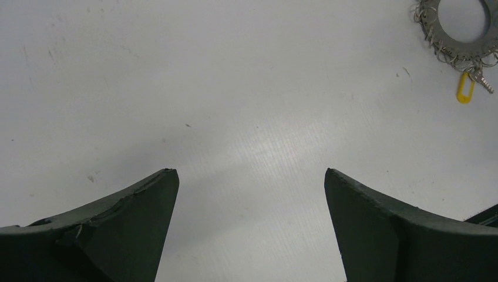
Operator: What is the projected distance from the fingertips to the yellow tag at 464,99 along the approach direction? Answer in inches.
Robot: 8.0
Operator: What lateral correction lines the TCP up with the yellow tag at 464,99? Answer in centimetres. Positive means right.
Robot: 30.7
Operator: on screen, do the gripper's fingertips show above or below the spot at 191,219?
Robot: above
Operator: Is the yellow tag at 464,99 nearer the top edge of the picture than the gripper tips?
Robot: yes
